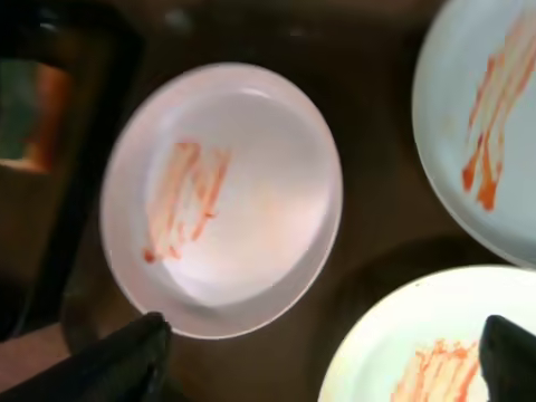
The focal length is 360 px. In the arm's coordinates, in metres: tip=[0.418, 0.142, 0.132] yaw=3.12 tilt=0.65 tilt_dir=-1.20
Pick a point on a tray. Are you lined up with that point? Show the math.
Tray: at (382, 257)
Where the gripper would land if lowered straight down: (386, 290)
Gap right in the image ~ -0.002 m
Gap up in the image ~ 0.020 m
Image right, in the arm's axes = (cos(yaw), sin(yaw)) = (cos(3.12), sin(3.12)) = (-1.000, 0.022)
Image up, in the arm's axes = (-sin(yaw), cos(yaw)) = (-0.022, -1.000)
Move = gap right * image right + gap up * image up = -0.002 * (-1.000, 0.022) + 0.020 * (-0.022, -1.000) = (0.002, -0.020) m
Goal = tip + move = (0.418, 0.142) + (0.002, -0.020) = (0.420, 0.122) m
Distance to move = sqrt(0.002**2 + (-0.020)**2) = 0.02010 m
Lined up (within 0.02 m)? 0.02010 >= 0.02, so no
